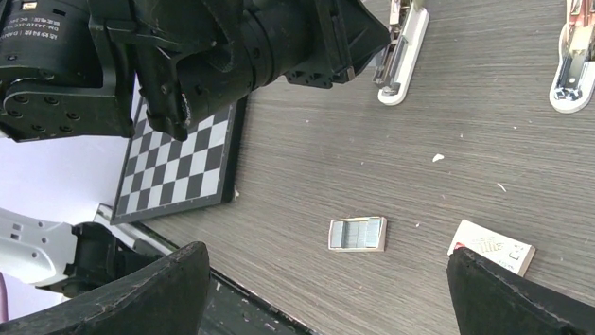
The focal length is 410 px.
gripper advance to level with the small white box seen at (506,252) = 0.079 m
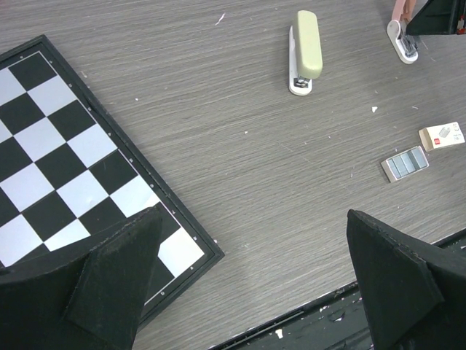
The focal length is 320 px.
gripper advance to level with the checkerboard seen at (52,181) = 0.112 m
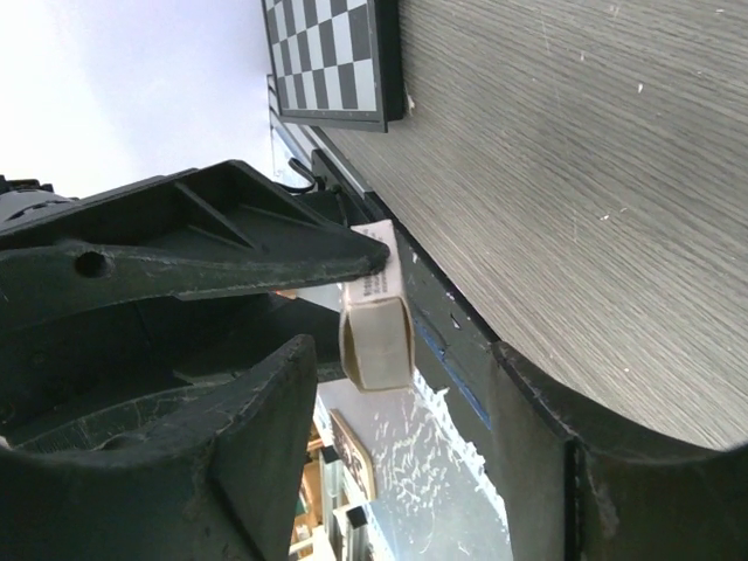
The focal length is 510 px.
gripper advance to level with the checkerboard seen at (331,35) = 0.339 m
